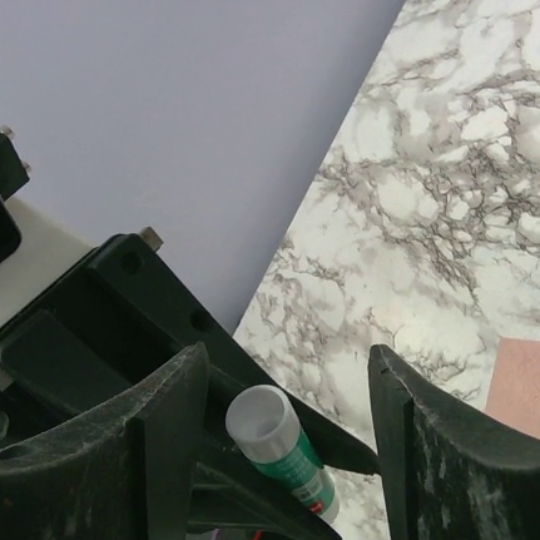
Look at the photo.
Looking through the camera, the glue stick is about 6 in away.
